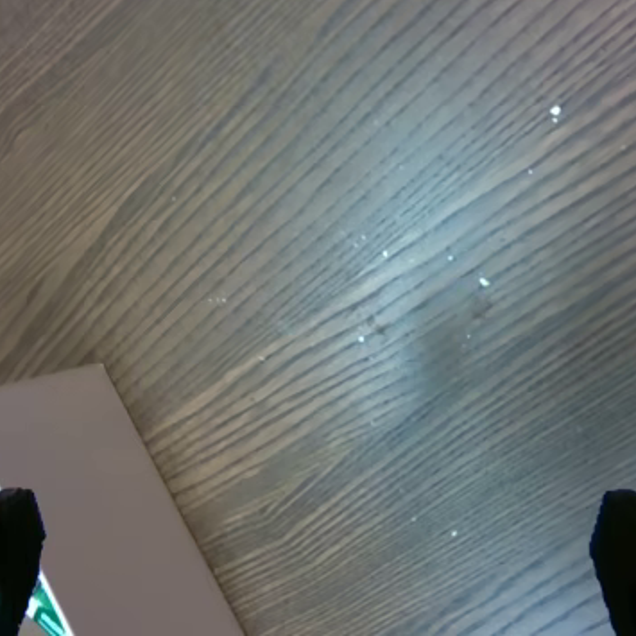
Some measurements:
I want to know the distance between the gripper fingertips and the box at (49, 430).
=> about 24.1cm
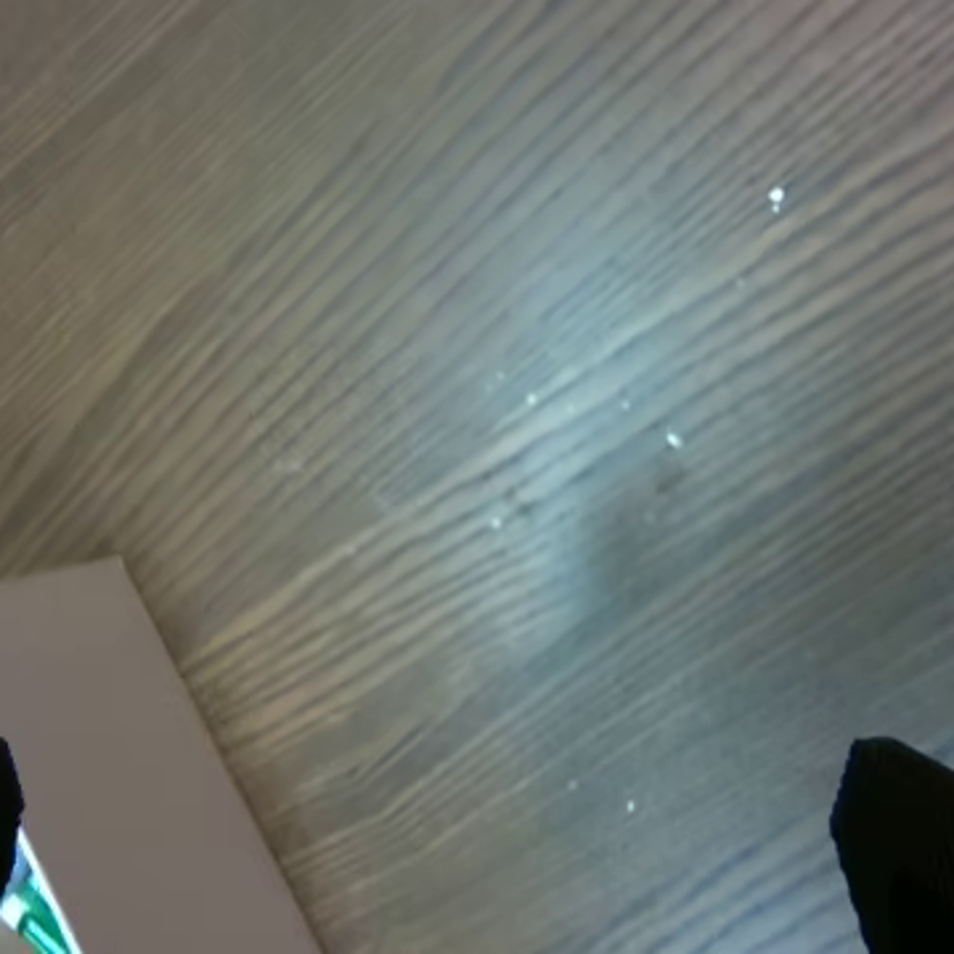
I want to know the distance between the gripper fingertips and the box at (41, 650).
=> about 24.6cm
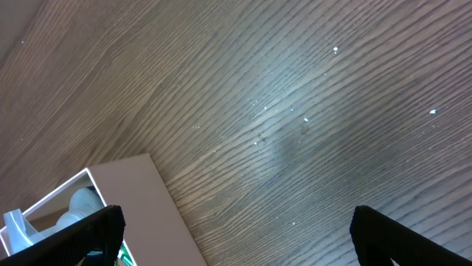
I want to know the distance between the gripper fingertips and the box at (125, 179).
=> about 24.1cm
